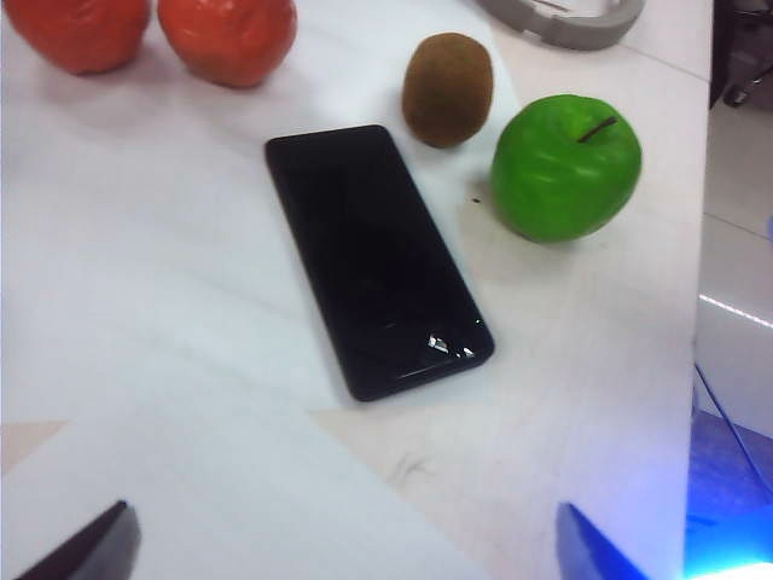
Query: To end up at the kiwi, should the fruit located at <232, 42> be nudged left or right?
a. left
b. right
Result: b
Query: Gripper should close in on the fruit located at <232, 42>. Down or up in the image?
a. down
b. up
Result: b
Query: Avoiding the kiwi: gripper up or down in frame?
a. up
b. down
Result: b
